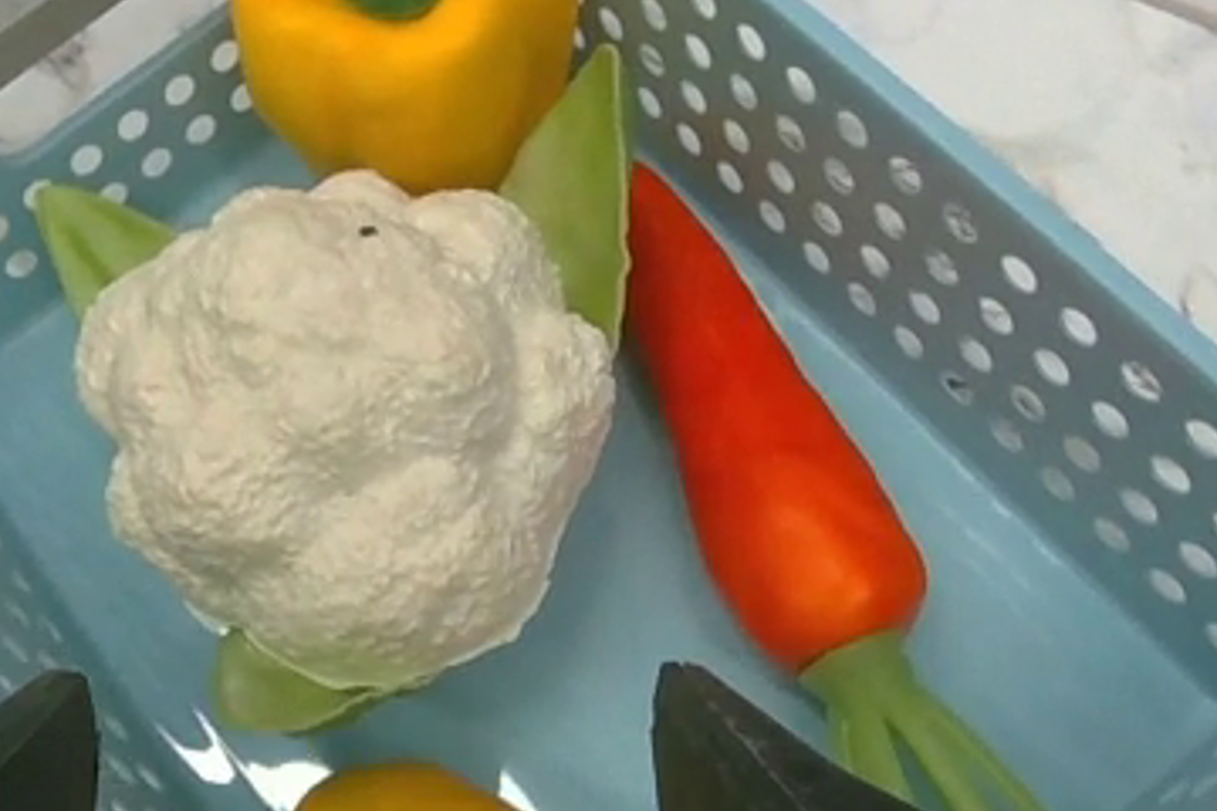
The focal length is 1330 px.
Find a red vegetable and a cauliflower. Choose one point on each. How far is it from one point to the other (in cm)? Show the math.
Red vegetable: pixel (816, 566), depth ≈ 27.3 cm
Cauliflower: pixel (353, 386), depth ≈ 25.0 cm
Gap in the image plane ≈ 10.0 cm
Depth gap = 27.3 − 25.0 = 2.3 cm
Total distance = √(gap in the image plane² + depth gap²) = √(10.0² + 2.3²) = 10.3 cm
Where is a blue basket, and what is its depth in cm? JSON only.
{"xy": [1195, 623], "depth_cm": 27.3}
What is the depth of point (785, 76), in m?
0.270
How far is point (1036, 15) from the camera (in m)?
0.349
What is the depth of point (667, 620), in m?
0.307
